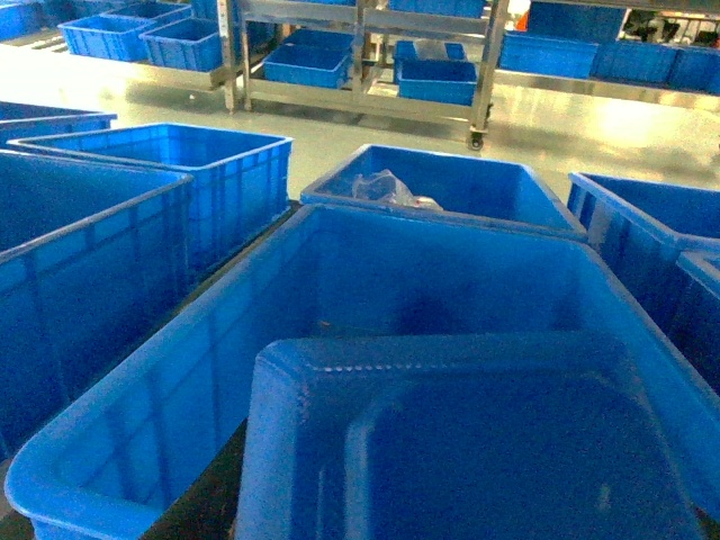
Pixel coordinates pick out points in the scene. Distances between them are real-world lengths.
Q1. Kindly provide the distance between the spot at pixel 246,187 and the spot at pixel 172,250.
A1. Around 260mm

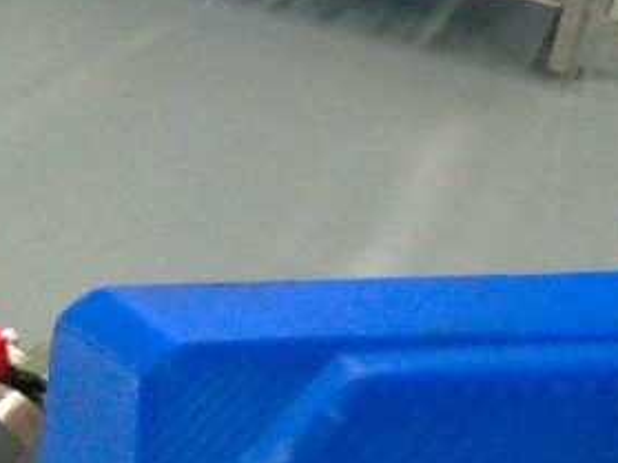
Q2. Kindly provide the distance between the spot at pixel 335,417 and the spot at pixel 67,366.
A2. Around 34mm

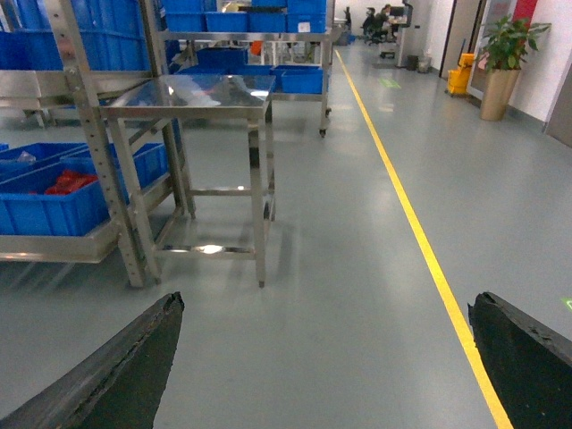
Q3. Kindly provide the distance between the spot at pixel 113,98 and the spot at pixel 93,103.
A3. Around 173mm

